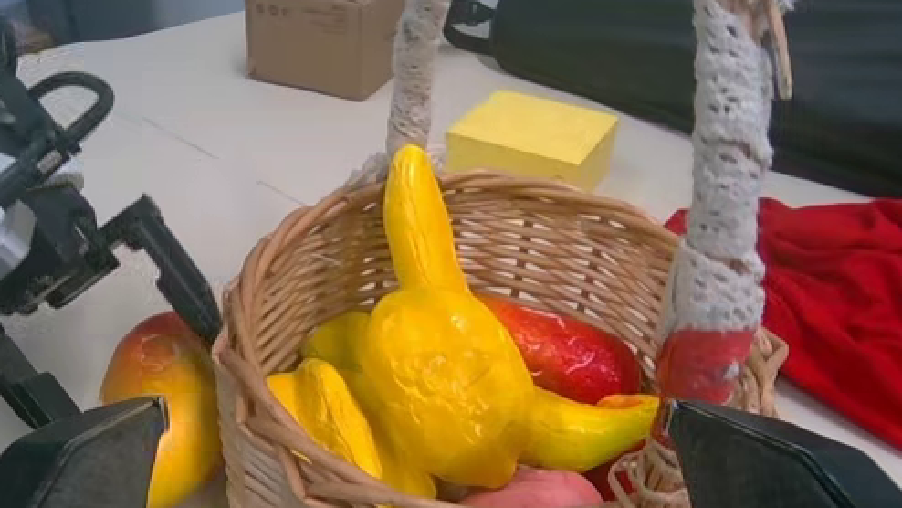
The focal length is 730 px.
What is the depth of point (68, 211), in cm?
26.3
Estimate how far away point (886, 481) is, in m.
0.07
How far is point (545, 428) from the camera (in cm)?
25.9
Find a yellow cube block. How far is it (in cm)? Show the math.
Position in the image: (515, 134)
Endpoints: (452, 127), (613, 149)
Apparent span = √((613 - 452)² + (149 - 127)²) = 162 px
Real span ≈ 12.7 cm
Distance from the camera = focal length · real span / apparent span = 730 · 12.7 / 162 = 57.2 cm
